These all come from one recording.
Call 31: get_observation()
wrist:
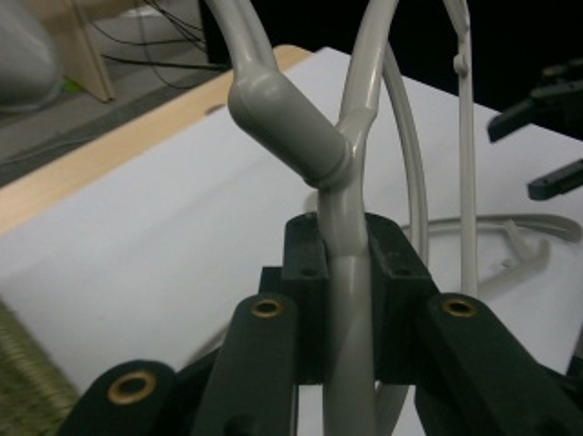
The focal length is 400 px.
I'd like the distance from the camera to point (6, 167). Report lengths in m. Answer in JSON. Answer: {"answer_m": 1.534}
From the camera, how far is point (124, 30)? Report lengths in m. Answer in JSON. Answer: {"answer_m": 2.222}
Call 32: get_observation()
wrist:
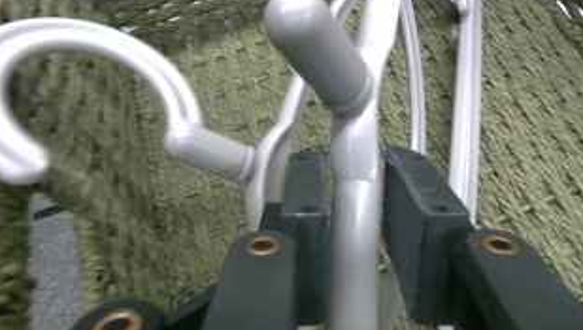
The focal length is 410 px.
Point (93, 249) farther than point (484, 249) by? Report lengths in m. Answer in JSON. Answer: {"answer_m": 0.075}
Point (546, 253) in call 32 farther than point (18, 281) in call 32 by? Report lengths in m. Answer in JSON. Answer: {"answer_m": 0.069}
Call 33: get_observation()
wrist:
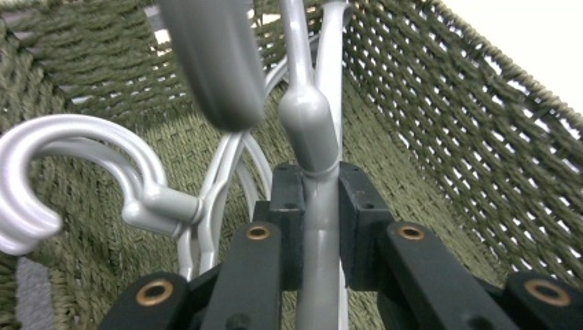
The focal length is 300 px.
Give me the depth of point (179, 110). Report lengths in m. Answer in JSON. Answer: {"answer_m": 0.276}
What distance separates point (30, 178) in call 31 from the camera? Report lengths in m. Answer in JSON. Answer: {"answer_m": 0.501}
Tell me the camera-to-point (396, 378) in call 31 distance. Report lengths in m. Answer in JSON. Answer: {"answer_m": 0.081}
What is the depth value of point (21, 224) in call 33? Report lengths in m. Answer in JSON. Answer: {"answer_m": 0.101}
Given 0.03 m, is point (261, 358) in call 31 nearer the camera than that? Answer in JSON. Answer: {"answer": false}
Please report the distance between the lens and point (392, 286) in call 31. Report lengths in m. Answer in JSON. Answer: {"answer_m": 0.078}
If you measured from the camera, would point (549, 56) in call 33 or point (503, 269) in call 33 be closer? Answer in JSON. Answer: {"answer": "point (503, 269) in call 33"}
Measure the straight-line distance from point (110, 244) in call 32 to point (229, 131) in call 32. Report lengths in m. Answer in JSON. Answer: {"answer_m": 0.098}
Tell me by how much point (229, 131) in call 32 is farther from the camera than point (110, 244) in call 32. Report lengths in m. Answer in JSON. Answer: {"answer_m": 0.079}
